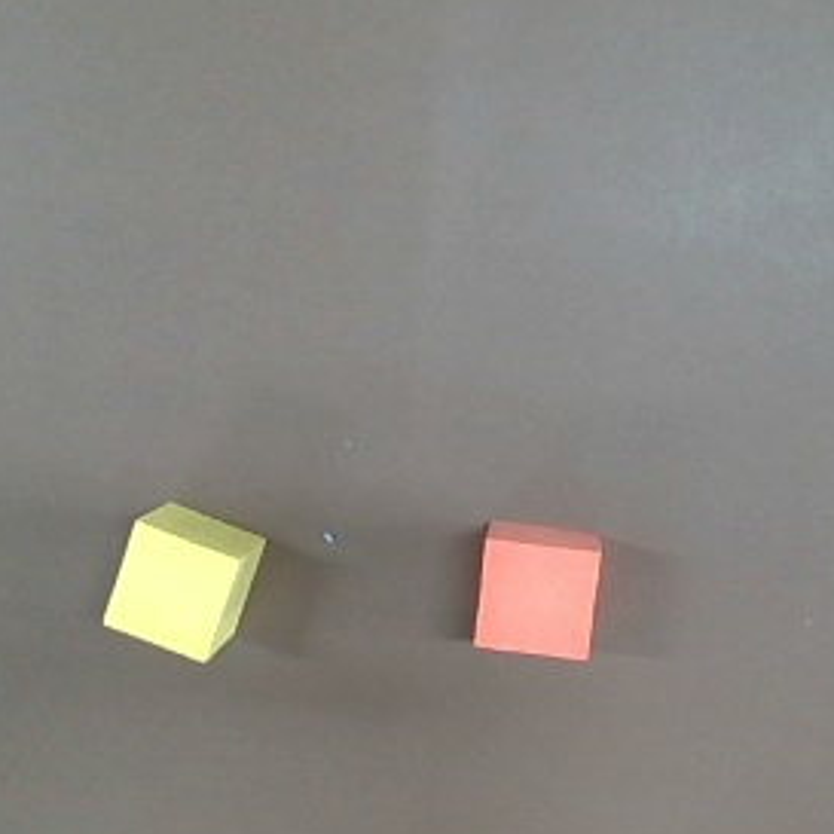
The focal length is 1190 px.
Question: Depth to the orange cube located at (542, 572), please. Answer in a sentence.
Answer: From the viewpoint of this photo, the orange cube located at (542, 572) is 62.5 cm away.

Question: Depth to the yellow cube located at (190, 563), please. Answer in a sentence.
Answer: From the viewpoint of this photo, the yellow cube located at (190, 563) is 62.8 cm away.

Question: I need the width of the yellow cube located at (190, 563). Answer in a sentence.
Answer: In reality, the yellow cube located at (190, 563) is 6.7 cm wide.

